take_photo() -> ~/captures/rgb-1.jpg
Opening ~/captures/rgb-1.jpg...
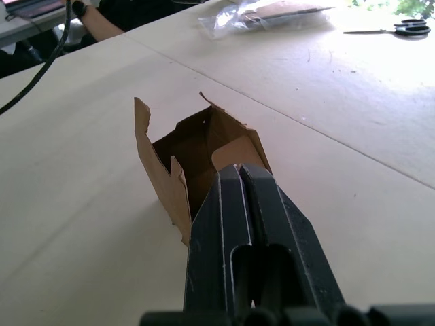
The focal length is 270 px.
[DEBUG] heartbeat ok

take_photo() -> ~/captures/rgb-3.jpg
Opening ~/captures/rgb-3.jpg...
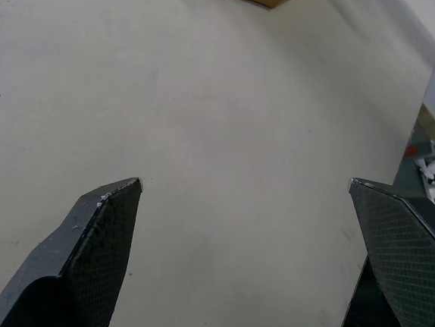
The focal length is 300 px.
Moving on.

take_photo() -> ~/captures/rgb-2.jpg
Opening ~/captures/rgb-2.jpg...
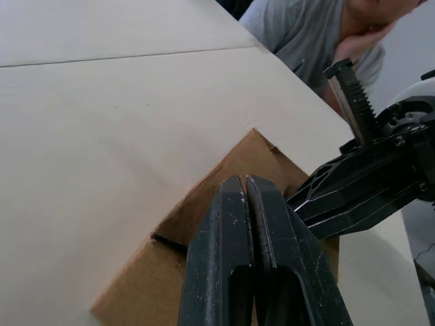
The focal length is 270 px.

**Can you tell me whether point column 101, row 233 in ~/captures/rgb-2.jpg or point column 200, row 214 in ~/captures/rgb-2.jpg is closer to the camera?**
point column 200, row 214 in ~/captures/rgb-2.jpg

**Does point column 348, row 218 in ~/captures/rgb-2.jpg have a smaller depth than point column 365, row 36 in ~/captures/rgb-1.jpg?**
yep

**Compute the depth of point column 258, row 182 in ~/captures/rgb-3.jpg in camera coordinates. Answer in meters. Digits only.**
0.146

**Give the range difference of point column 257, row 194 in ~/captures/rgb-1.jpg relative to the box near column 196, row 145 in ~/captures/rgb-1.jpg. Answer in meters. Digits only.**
-0.148

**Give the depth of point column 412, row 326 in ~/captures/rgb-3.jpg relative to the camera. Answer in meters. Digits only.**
0.069

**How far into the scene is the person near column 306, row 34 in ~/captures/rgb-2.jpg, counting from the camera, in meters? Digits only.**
0.661

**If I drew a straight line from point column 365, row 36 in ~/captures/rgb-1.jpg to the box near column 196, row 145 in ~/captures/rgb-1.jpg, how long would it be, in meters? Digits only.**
0.361

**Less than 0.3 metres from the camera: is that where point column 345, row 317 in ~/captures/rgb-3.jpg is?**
yep

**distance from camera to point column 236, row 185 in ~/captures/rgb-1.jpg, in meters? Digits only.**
0.074

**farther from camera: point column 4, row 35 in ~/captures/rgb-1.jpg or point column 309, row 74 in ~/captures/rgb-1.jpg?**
point column 4, row 35 in ~/captures/rgb-1.jpg

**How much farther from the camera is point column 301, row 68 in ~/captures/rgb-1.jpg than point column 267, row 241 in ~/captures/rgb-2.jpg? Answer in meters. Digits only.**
0.312

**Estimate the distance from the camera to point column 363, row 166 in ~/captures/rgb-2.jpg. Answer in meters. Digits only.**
0.116

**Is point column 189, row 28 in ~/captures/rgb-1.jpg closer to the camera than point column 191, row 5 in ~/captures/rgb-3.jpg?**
nope

